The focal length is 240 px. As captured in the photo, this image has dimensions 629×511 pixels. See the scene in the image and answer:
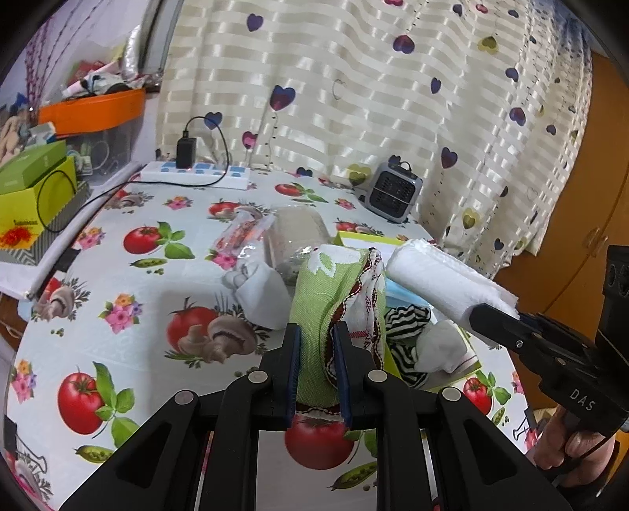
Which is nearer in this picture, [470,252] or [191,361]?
[191,361]

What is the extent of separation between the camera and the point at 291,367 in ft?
0.28

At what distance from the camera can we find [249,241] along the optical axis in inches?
12.34

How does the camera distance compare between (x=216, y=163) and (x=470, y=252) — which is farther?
(x=470, y=252)

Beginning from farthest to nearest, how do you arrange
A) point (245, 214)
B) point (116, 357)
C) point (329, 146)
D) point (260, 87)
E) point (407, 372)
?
point (329, 146) > point (260, 87) > point (245, 214) > point (407, 372) > point (116, 357)

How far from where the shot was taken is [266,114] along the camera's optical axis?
19.31 inches

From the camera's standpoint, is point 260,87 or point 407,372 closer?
point 407,372

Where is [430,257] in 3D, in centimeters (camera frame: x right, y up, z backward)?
(8.0, 0.6, -15.2)

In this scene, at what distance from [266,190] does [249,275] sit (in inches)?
12.80

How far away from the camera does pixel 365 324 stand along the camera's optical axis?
0.426 feet

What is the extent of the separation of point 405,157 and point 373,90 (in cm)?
22.5

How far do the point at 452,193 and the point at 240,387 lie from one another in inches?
29.66

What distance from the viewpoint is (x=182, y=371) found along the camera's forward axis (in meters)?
0.20

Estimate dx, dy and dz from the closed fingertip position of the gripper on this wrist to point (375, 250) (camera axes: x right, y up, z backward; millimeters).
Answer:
(42, 46, -31)

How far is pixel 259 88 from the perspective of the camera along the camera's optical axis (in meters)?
0.44

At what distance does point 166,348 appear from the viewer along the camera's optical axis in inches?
8.18

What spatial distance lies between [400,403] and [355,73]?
0.66 meters

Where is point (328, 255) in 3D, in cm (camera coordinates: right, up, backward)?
(1.0, 0.7, -15.8)

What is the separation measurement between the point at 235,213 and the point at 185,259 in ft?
0.49

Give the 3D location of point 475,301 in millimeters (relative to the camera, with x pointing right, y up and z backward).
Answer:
(102, -22, -127)

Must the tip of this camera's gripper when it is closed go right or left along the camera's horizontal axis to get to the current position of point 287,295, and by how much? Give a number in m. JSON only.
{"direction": "left", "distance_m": 0.029}

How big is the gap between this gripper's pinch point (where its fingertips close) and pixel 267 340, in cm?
14.3

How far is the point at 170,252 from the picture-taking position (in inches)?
11.98

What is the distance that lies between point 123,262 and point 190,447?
31.8cm

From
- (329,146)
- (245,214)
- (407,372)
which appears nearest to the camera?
(407,372)

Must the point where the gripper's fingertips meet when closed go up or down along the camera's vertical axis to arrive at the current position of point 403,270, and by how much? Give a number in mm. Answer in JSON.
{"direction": "up", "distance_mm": 32}

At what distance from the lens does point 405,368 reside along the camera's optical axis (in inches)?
9.62
